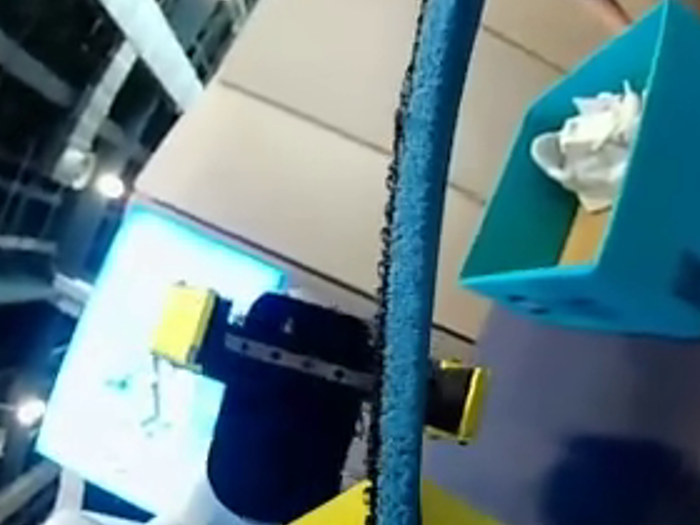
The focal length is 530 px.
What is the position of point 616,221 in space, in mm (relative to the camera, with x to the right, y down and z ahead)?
(205, -34, 370)

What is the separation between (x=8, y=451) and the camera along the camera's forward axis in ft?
18.030

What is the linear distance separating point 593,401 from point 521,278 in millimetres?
164

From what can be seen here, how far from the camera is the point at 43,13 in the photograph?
430.6 cm

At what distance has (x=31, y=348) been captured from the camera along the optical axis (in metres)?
5.813

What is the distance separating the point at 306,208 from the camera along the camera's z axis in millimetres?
2109

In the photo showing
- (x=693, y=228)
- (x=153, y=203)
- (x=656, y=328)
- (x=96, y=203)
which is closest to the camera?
(x=693, y=228)

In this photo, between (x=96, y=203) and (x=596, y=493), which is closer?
(x=596, y=493)

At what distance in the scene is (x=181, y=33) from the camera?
5.741 meters

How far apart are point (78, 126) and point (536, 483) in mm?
6030

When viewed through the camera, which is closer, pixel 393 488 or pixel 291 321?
pixel 393 488

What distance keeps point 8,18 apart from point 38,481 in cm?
546.0

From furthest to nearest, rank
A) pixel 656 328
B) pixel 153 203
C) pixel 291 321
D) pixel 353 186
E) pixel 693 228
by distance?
pixel 353 186 > pixel 153 203 > pixel 656 328 > pixel 693 228 > pixel 291 321

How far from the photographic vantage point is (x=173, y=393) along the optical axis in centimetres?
179.3

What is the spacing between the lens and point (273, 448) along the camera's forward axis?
23.7 centimetres

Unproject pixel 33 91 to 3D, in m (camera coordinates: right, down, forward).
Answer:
(-3.477, -1.886, 4.792)

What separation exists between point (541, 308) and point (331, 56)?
197.3 cm

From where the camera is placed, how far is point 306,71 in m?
2.270

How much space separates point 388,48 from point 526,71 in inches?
26.57

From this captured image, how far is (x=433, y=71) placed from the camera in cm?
7.2

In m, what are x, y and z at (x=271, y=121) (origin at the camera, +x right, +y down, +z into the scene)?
(-0.347, -0.613, 2.220)

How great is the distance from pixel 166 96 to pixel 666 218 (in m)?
6.659

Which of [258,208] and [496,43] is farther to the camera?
[496,43]
